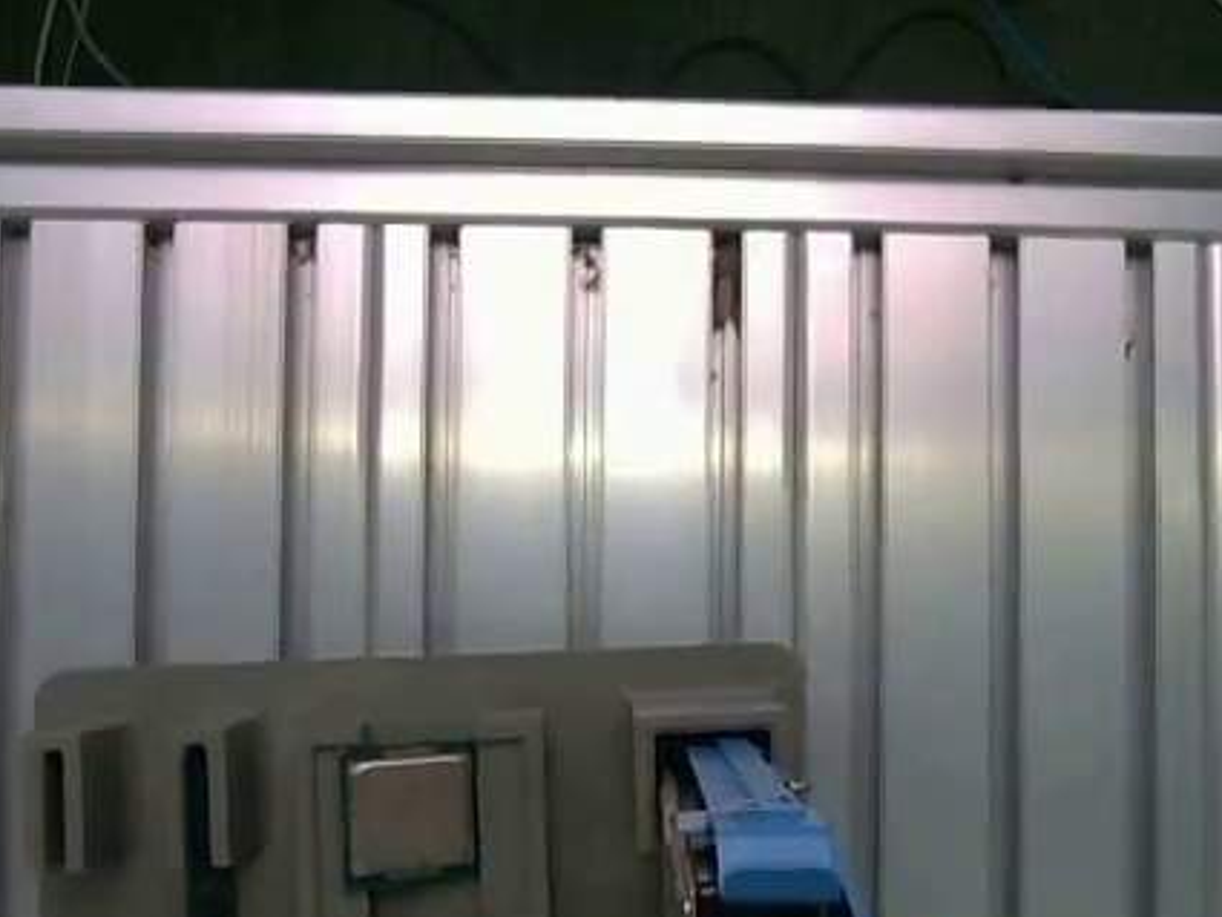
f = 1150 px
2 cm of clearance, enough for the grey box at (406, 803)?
No
